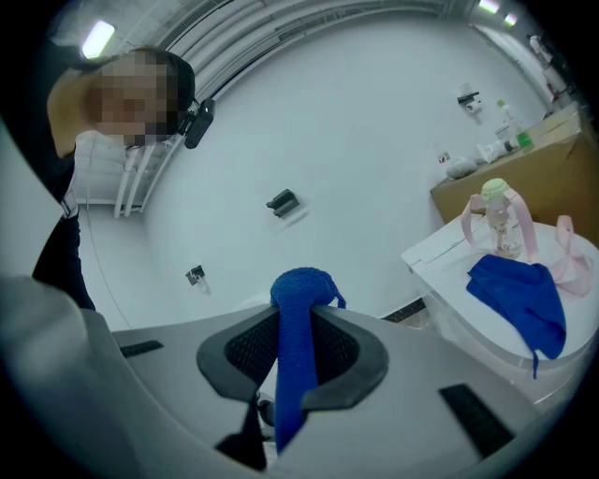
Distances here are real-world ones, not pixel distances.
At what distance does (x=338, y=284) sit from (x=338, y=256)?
185 mm

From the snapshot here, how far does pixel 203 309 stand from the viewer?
4.206 ft

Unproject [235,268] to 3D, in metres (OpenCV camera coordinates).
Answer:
(-0.500, 0.278, 1.083)

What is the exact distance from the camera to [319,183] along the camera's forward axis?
839 millimetres

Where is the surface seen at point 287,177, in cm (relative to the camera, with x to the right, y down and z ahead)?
(-5.9, -38.3, 89.7)

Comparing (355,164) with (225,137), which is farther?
(225,137)

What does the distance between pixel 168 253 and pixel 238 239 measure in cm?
124.9

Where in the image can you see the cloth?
(299,326)

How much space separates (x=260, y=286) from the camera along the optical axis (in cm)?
102.4

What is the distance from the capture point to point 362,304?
81.1 cm

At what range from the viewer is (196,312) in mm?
1340

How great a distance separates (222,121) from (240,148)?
475 mm

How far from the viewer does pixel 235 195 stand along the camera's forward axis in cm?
103.3

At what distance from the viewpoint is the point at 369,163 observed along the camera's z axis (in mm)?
739

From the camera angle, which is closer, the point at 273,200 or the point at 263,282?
the point at 273,200

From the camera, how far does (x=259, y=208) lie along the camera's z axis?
0.975 m

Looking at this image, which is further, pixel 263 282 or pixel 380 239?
pixel 263 282

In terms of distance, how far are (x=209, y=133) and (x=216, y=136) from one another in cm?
15.2
